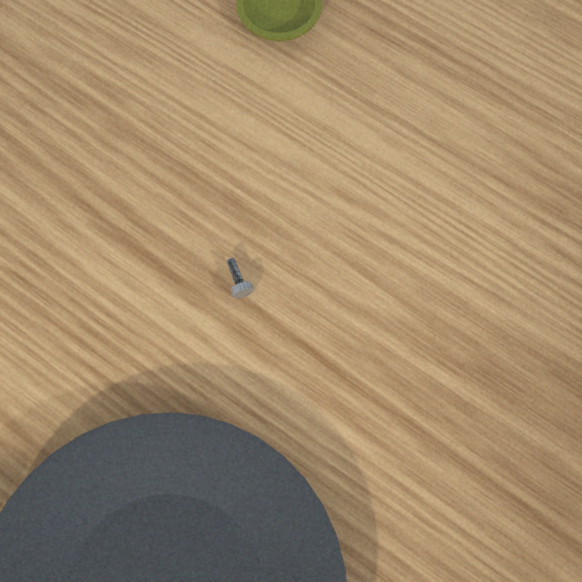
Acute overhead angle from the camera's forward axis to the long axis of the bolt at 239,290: 22 deg
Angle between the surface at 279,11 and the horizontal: 0 deg
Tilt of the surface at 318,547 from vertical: 62 deg
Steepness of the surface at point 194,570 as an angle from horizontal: 0 deg
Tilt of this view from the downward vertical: 19 deg
